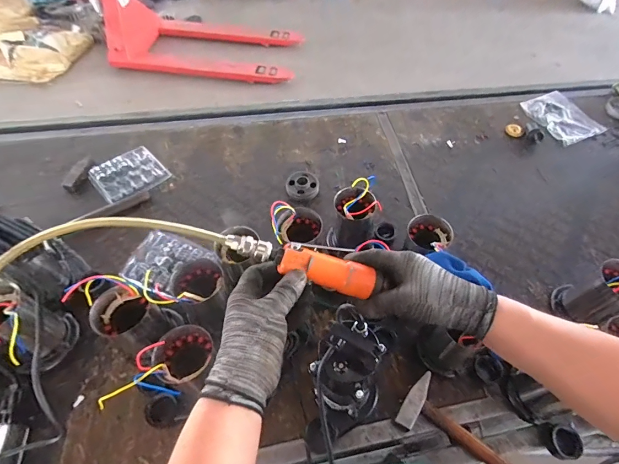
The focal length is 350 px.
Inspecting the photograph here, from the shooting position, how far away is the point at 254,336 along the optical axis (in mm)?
338

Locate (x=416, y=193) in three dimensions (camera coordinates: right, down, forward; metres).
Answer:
(0.312, -0.111, 0.992)

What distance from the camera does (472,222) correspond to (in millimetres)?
933

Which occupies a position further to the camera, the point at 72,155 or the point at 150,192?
the point at 72,155

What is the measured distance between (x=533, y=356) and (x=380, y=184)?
27.84 inches

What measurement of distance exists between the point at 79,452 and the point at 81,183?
25.99 inches

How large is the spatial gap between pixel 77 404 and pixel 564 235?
118.6 centimetres

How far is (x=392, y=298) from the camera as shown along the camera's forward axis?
398 millimetres

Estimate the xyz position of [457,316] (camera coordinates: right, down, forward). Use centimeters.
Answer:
(16.7, 9.5, 38.0)

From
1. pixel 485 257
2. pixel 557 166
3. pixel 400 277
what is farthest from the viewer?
pixel 557 166

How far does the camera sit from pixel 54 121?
1.199 metres

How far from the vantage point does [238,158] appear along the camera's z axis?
3.564 ft

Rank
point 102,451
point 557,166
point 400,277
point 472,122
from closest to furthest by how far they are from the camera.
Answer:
1. point 400,277
2. point 102,451
3. point 557,166
4. point 472,122

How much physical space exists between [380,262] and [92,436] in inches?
24.90

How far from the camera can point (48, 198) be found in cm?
108.5

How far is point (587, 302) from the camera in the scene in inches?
26.31

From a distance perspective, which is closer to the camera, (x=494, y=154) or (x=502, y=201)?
(x=502, y=201)

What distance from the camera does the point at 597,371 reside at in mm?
329

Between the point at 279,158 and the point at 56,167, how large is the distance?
2.055 ft

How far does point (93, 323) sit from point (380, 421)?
536 millimetres

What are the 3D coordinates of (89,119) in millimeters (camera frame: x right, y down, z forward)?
(-685, -353, 1190)

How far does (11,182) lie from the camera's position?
1049 millimetres

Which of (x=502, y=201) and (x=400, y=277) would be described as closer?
(x=400, y=277)
